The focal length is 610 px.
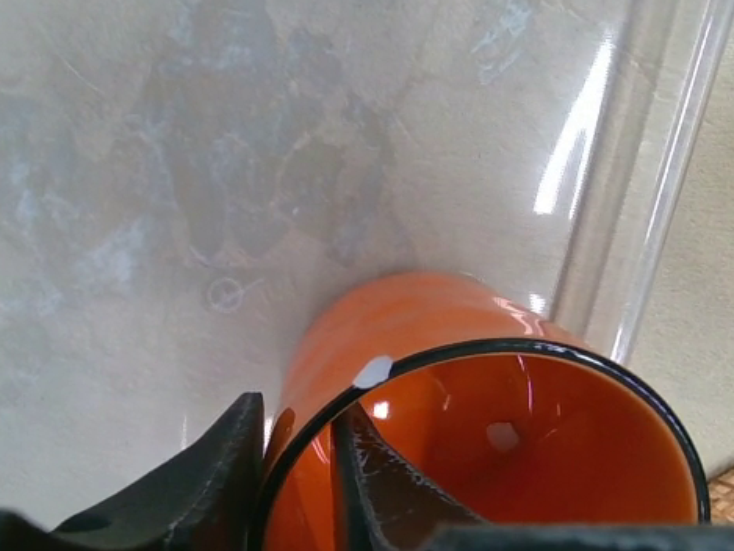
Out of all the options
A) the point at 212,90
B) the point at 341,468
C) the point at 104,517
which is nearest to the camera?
the point at 104,517

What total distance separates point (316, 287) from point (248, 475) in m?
0.09

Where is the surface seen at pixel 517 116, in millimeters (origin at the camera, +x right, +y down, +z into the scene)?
(44, -47, 186)

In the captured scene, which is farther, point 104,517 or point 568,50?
point 568,50

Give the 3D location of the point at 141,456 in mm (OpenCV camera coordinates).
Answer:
(-76, 61, 198)

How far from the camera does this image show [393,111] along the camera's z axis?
0.603 ft

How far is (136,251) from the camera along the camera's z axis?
18.6 centimetres

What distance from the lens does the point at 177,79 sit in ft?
0.59

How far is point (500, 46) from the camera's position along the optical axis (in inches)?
7.19

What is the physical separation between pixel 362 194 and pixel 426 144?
24 mm

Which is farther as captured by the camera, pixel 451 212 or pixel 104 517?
pixel 451 212

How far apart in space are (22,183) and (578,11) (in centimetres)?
17.3

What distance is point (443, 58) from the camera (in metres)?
0.18

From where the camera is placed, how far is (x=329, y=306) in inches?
7.58

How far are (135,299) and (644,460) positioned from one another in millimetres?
148

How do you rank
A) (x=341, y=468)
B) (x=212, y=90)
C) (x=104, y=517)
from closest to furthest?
(x=104, y=517) → (x=341, y=468) → (x=212, y=90)

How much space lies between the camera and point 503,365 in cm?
18.3

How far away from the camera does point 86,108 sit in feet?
0.58

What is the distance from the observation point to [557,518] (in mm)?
157

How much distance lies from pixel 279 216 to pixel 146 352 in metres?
0.06

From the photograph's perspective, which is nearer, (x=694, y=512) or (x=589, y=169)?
(x=694, y=512)

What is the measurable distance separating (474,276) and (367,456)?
10.4cm

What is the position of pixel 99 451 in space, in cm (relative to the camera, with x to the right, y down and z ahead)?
(-9.0, 5.9, 19.7)
